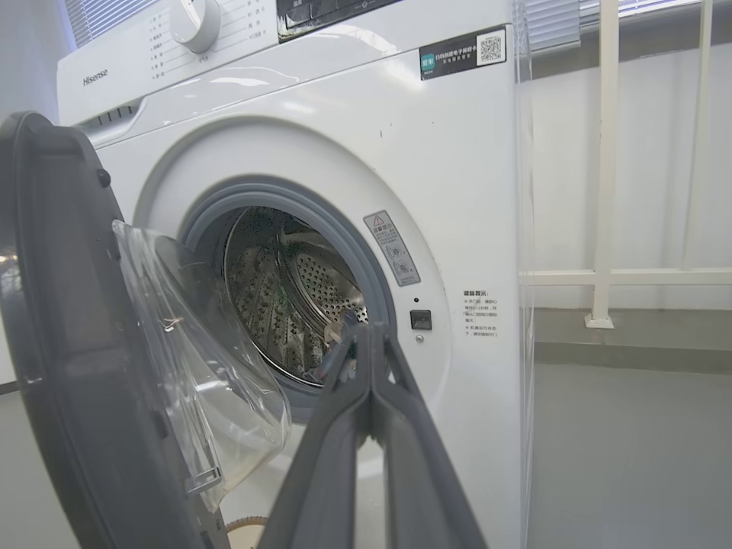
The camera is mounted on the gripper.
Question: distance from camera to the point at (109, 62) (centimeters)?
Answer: 41.4 centimeters

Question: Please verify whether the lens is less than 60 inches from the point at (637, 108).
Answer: yes

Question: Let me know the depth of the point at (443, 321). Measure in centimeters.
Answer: 36.8 centimeters

